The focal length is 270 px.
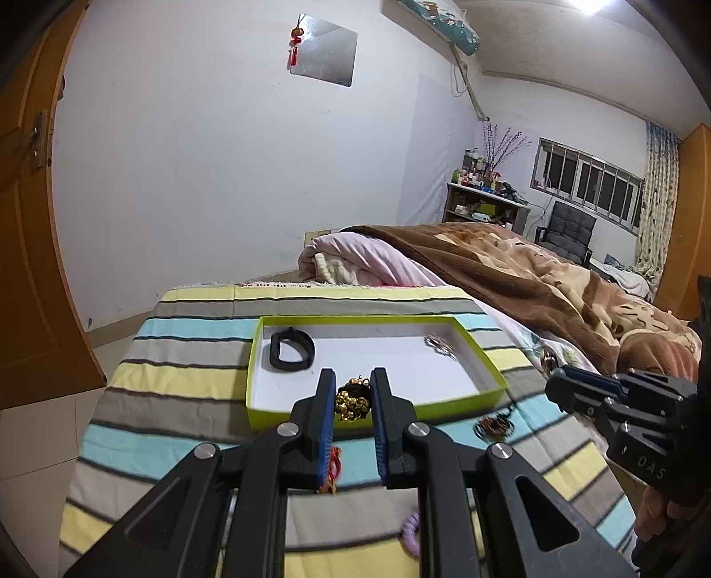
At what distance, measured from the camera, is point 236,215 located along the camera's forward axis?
45.71 inches

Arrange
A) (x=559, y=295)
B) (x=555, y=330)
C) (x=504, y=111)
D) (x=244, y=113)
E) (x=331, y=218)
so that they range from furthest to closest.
(x=504, y=111) → (x=331, y=218) → (x=244, y=113) → (x=559, y=295) → (x=555, y=330)

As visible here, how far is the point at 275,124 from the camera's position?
3.430ft

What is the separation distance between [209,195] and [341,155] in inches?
30.14

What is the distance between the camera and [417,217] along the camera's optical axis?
2.124m

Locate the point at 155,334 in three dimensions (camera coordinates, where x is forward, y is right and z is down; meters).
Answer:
(0.312, -0.275, 0.040)

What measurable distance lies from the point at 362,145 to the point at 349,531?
1705 mm

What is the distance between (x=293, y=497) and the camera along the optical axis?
0.176 m

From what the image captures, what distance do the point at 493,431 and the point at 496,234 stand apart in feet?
4.526

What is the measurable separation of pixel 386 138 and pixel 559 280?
133.5 centimetres

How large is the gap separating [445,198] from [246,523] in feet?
8.598

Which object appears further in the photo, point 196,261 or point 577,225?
point 577,225

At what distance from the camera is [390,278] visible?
67.1cm

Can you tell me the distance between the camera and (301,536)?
147 millimetres

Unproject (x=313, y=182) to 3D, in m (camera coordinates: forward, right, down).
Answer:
(1.354, -0.205, -0.659)

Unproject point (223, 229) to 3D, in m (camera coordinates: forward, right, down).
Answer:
(1.146, -0.597, -0.359)

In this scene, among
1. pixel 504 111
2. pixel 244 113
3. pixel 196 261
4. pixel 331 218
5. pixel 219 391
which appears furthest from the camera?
pixel 504 111

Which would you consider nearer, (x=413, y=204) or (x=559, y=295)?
(x=559, y=295)

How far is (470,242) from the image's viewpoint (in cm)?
98.1

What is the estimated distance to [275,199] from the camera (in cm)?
125.8

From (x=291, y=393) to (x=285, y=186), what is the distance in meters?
1.234

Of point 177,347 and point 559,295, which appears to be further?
point 559,295

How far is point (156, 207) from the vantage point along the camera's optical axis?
2.867 ft
